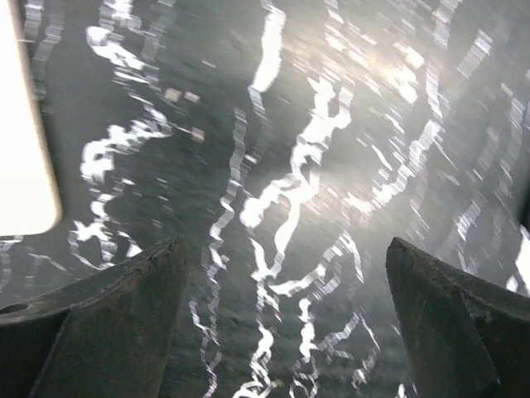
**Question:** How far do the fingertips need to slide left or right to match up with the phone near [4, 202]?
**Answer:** Left 18.3 cm.

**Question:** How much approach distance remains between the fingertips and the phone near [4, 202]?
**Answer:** 6.4 cm.

